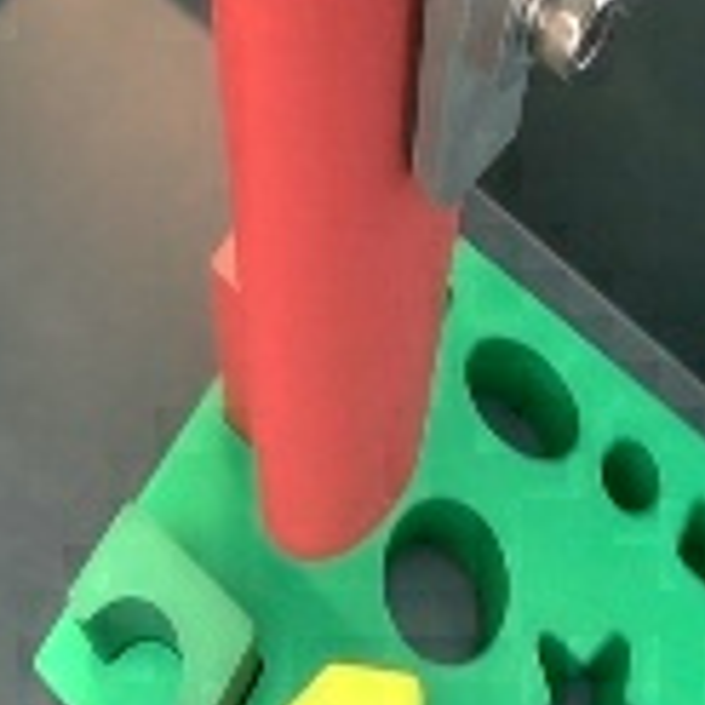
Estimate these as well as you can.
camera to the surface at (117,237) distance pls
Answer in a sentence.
From the viewpoint of this photo, the surface at (117,237) is 477mm away.
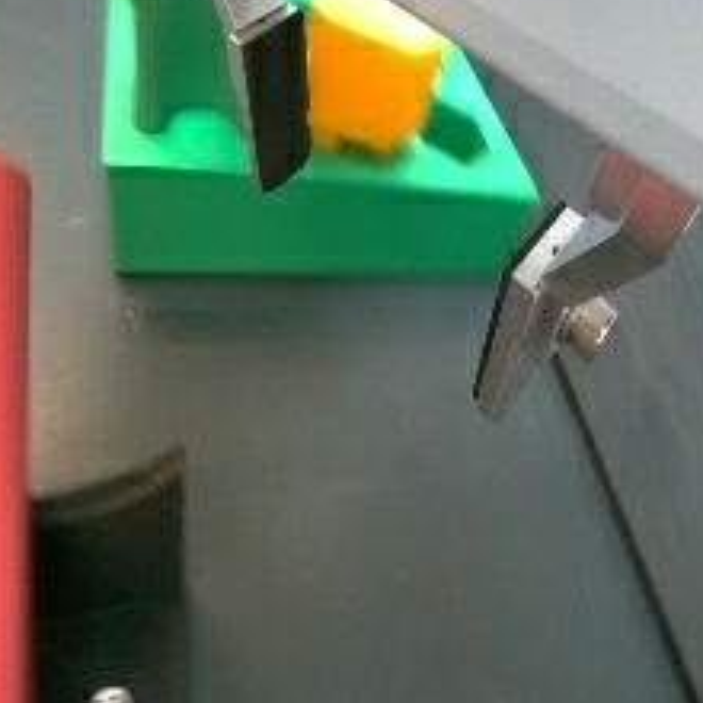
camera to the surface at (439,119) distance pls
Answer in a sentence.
From the viewpoint of this photo, the surface at (439,119) is 321mm away.
